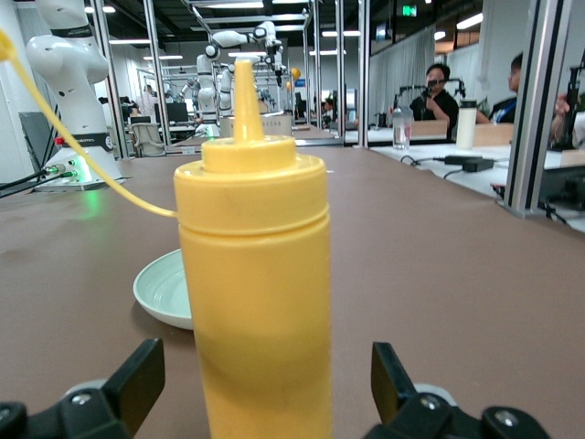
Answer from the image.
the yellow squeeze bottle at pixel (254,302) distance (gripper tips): 4.8 centimeters
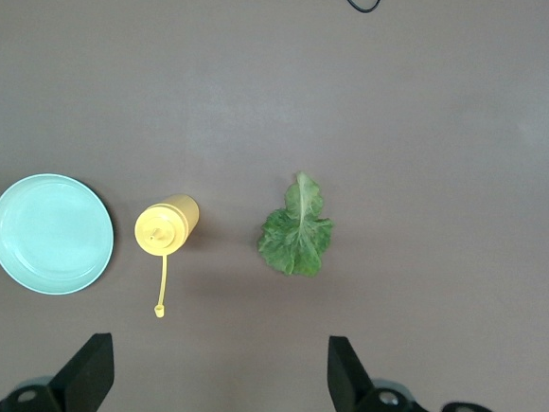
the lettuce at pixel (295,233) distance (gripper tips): 43.8 centimeters
